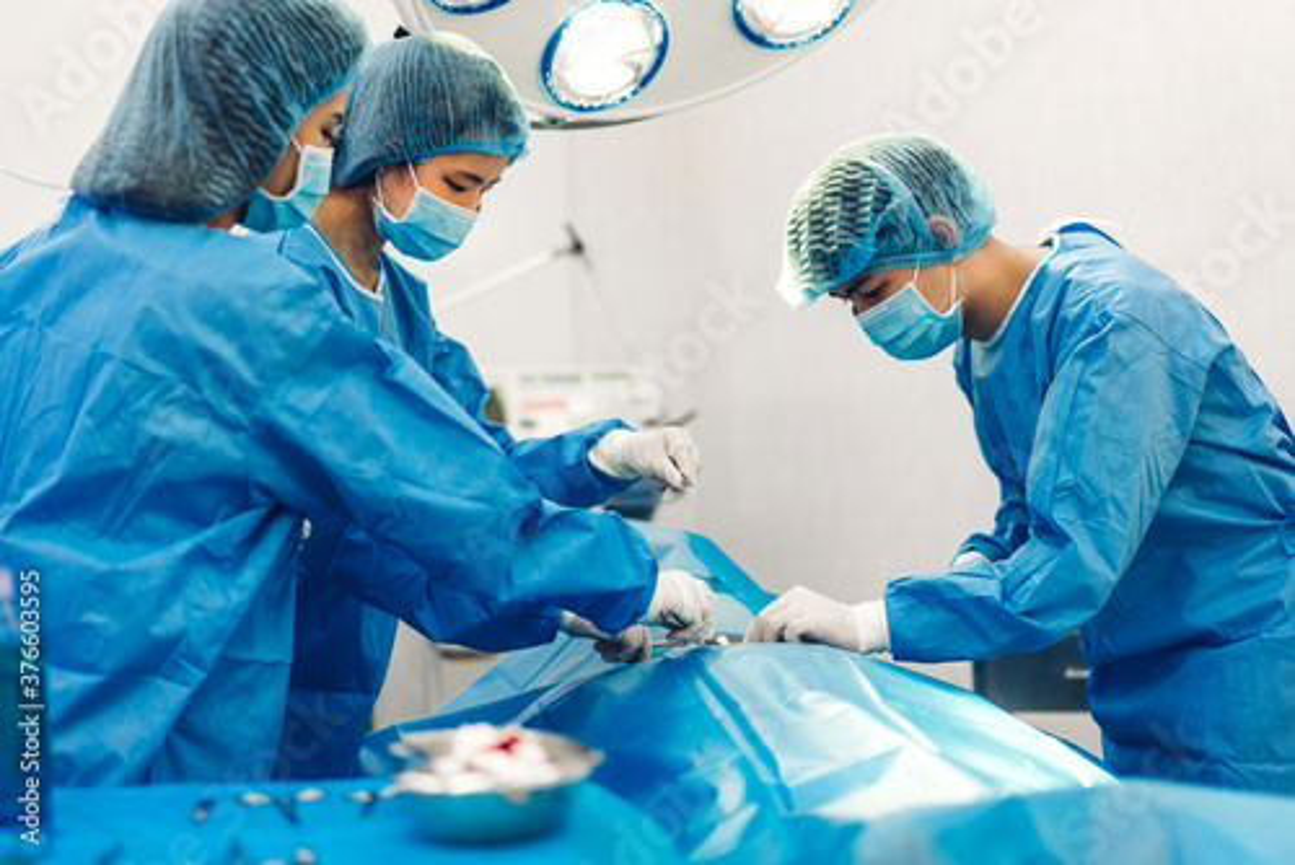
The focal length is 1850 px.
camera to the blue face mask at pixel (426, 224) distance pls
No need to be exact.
Its depth is about 8 feet.

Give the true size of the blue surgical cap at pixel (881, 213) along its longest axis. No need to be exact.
Looks like 1 foot.

